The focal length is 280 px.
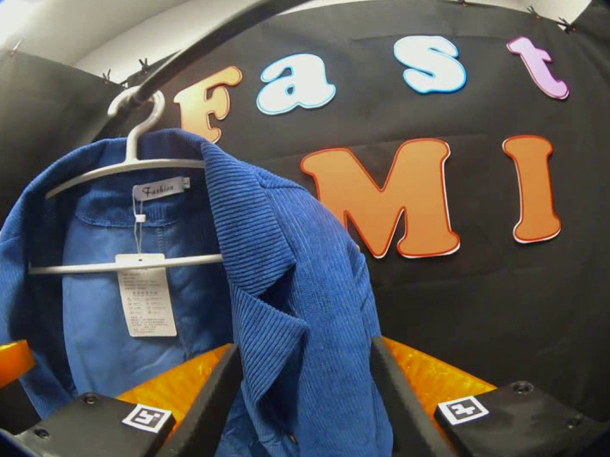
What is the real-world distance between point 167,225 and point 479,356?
0.80m

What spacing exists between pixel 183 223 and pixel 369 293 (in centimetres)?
19.9

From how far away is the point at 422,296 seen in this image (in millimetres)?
626

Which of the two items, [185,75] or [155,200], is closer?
[155,200]

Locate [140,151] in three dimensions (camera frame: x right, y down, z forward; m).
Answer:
(-0.159, -0.085, 0.223)

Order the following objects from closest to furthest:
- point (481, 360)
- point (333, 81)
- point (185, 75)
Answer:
1. point (481, 360)
2. point (333, 81)
3. point (185, 75)

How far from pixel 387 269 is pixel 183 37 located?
137.3 centimetres

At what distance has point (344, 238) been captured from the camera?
0.835 feet

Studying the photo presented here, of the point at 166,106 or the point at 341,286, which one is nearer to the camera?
the point at 341,286

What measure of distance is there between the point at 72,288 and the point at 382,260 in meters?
0.63

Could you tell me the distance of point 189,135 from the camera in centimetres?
21.1

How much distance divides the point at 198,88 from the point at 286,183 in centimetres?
88.9

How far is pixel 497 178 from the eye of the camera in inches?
22.11

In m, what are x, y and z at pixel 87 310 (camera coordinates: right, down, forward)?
(-0.213, 0.092, 0.197)

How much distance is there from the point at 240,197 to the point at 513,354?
82.7cm

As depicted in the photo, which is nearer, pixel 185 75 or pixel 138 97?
pixel 138 97

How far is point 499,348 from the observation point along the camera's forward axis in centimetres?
54.3

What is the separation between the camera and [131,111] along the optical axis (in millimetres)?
217

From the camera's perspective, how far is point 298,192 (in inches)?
9.50

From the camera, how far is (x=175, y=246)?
0.24 m

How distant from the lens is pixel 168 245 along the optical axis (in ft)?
0.79

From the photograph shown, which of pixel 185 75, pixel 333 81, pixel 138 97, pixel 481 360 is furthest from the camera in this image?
pixel 185 75

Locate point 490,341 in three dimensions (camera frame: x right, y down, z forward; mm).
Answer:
(500, 343, 556)
